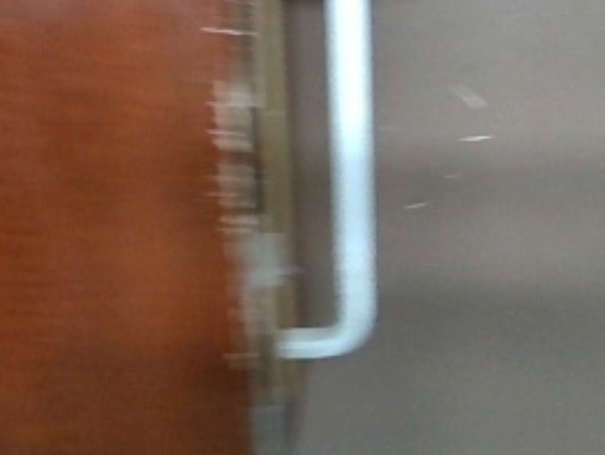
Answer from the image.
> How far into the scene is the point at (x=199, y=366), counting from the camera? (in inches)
11.6
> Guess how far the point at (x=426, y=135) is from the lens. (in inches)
18.9
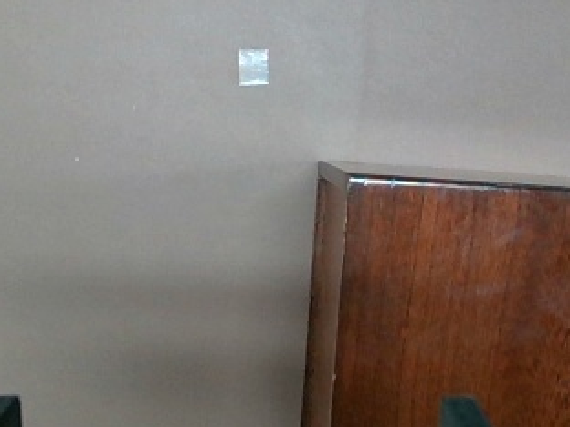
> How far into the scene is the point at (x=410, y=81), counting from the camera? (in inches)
23.4
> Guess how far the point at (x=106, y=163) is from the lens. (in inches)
23.2
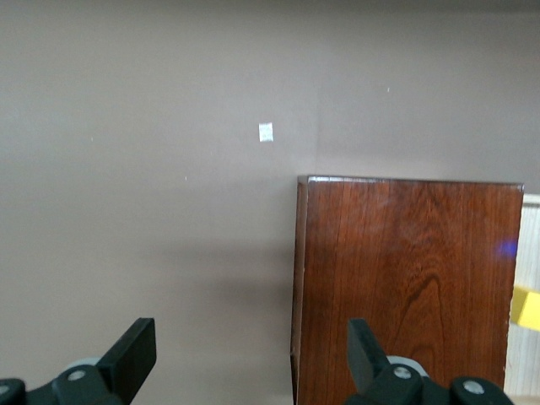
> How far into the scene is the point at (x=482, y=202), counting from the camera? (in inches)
15.0
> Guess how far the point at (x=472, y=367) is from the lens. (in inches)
15.7
